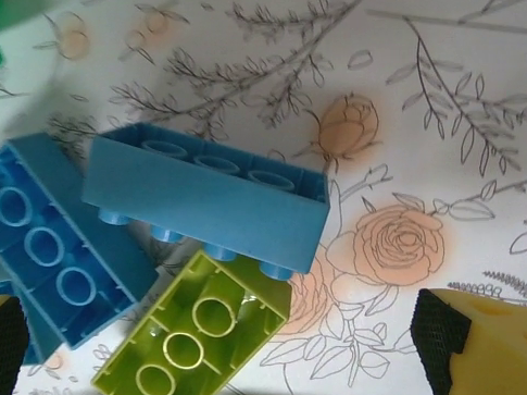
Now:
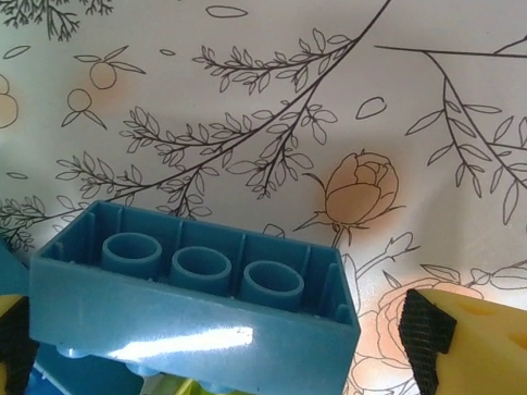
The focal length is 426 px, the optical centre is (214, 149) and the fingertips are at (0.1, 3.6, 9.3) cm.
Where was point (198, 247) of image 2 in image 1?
[215, 157]
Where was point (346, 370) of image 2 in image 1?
[316, 240]
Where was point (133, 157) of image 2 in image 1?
[171, 88]
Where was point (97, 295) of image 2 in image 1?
[140, 165]
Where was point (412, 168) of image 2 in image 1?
[390, 111]
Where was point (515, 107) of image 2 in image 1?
[473, 65]
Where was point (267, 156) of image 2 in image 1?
[276, 93]
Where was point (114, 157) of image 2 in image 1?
[157, 87]
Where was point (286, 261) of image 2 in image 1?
[283, 175]
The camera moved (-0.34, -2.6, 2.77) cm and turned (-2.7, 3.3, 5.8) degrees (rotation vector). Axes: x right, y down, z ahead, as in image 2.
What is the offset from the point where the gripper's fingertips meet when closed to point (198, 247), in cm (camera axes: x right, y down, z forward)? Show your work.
Match in image 1: (215, 157)
Lens distortion: small
Without the rotation = (215, 157) rotated by (2.7, -3.3, -5.8) degrees = (190, 138)
Shift in y = 138 - 247 = -109 px
Pixels from centre = 138 - 149 = -11 px
Depth = (focal length * move down - pixels from centre * move ahead) / shift = (426 * (-2.6) - (-11) * 2.77) / (-109) = (-1107.6 - (-30.47)) / (-109) = -1077.13 / (-109) = 9.9 cm
Right of the camera = (x - centre x) * depth / focal length = (198 - 214) * 9.9 / 426 = -0.4 cm
Down from the camera = (y - centre y) * depth / focal length = (247 - 149) * 9.9 / 426 = 2.3 cm
Offset = (right, down, depth) - fingertips = (-0.4, 2.3, 9.9) - (0.1, 3.6, 9.3) = (-0.5, -1.3, 0.6) cm
Between the fingers? maybe
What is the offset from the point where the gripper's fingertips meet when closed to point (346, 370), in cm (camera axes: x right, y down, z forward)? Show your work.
Match in image 1: (316, 240)
Lens distortion: small
Without the rotation = (316, 240) rotated by (2.7, -3.3, -5.8) degrees = (297, 209)
Shift in y = 209 - 370 = -161 px
Pixels from centre = 209 - 149 = 60 px
Depth = (focal length * move down - pixels from centre * move ahead) / shift = (426 * (-2.6) - 60 * 2.77) / (-161) = (-1107.6 - 166.2) / (-161) = -1273.8 / (-161) = 7.9 cm
Right of the camera = (x - centre x) * depth / focal length = (346 - 214) * 7.9 / 426 = 2.4 cm
Down from the camera = (y - centre y) * depth / focal length = (370 - 149) * 7.9 / 426 = 4.1 cm
Offset = (right, down, depth) - fingertips = (2.4, 4.1, 7.9) - (0.1, 3.6, 9.3) = (2.3, 0.5, -1.4) cm
Between the fingers? maybe
